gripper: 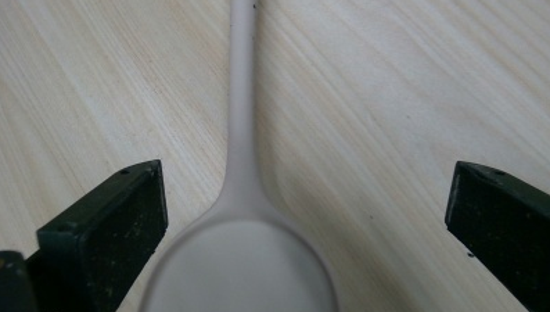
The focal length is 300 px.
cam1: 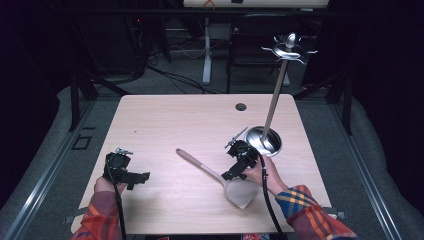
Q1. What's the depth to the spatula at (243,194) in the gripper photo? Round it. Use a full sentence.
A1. The distance between the lens and the spatula at (243,194) in the gripper photo is 15 cm.

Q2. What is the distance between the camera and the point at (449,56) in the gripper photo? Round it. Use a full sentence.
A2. The z-distance from the camera to the point at (449,56) in the gripper photo is 15 cm.

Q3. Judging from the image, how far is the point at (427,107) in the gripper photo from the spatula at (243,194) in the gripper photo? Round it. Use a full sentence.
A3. The direct distance between the point at (427,107) in the gripper photo and the spatula at (243,194) in the gripper photo works out to 10 cm.

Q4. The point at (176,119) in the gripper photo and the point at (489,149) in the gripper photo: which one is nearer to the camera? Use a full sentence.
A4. Depth-wise, of the point at (176,119) in the gripper photo and the point at (489,149) in the gripper photo, the nearer is the point at (489,149) in the gripper photo.

